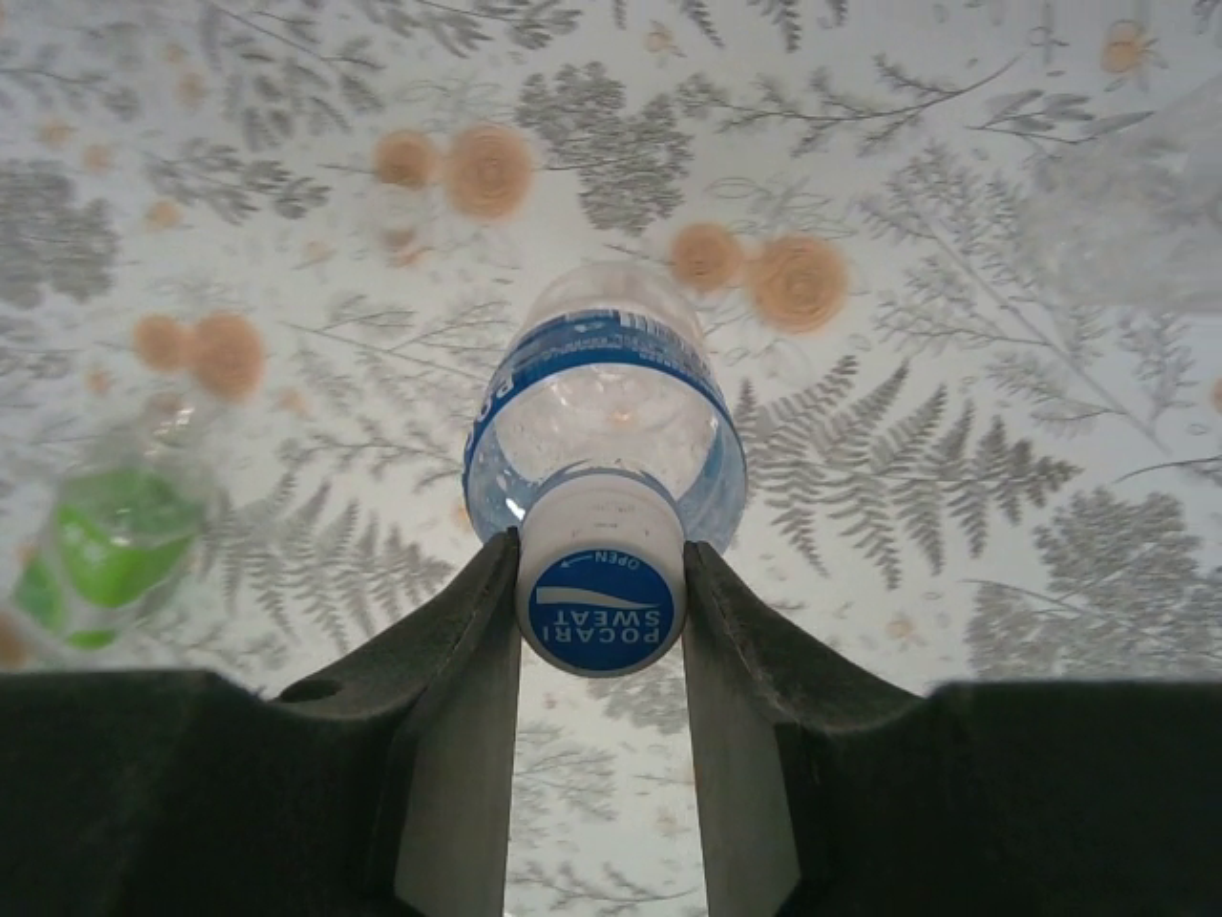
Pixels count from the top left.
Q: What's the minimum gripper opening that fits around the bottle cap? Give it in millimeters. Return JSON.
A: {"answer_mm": 27}
